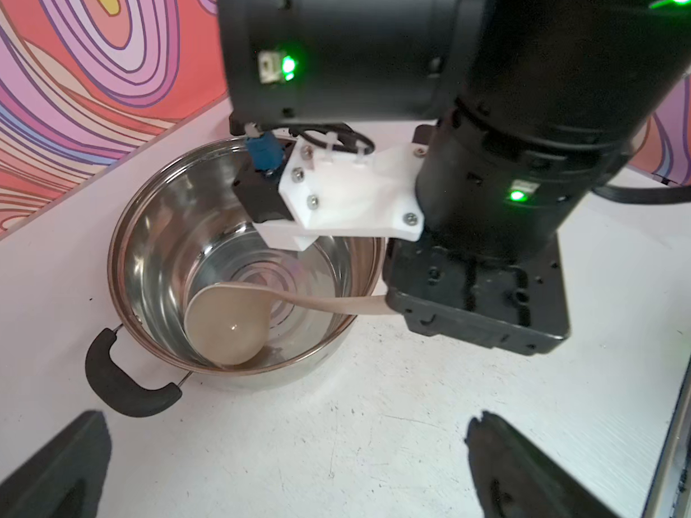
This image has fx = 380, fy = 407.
Q1. From the jaws, how far left or right is the pot @ (151,241)?
A) left by 14.6 cm
B) right by 14.6 cm
A1. A

Q2. Looking at the image, is the ladle @ (223,325) situated on the gripper's left or right?
A) left
B) right
A2. A

Q3. How far does the camera sit from the pot @ (151,241)?
A) 39.5 cm
B) 72.7 cm
A3. A

Q4. What's the depth to the ladle @ (223,325)?
A) 77.0 cm
B) 361.8 cm
C) 166.9 cm
D) 35.5 cm
A4. D

